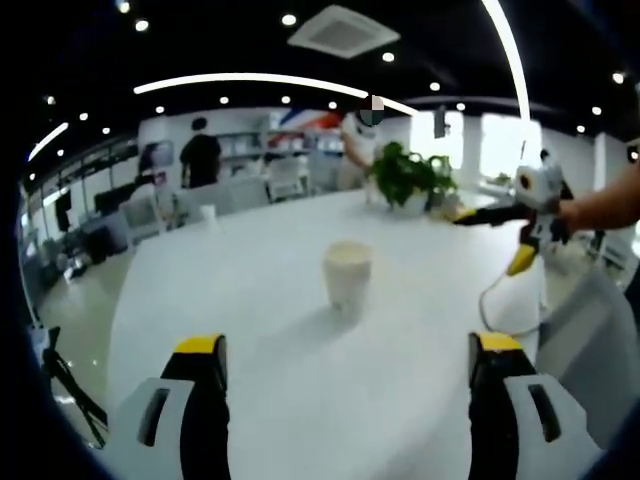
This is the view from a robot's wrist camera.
I'd like to know the distance between point (238,347) and the potted plant seen at (405,175).
Answer:
approximately 30.5 in
Quick one: the white desk seen at (250,330) nearer the lens than the potted plant seen at (405,175)? True or false?
Answer:
true
Checking: how far is point (225,144) from my camera right now?
Answer:
approximately 153.9 in
Looking at this photo, what's the depth of the paper cup seen at (346,273)?
Answer:
approximately 11.1 in
Which is further off, point (393,112) or point (362,266)?
Answer:
point (393,112)
The paper cup seen at (346,273) is how far from point (225,144)?
Answer:
approximately 199.4 in
I want to know how far point (451,221) is from the camera.
Answer:
approximately 32.8 in
Pick the nearer of point (238,347) and point (178,258).
Answer:
point (238,347)
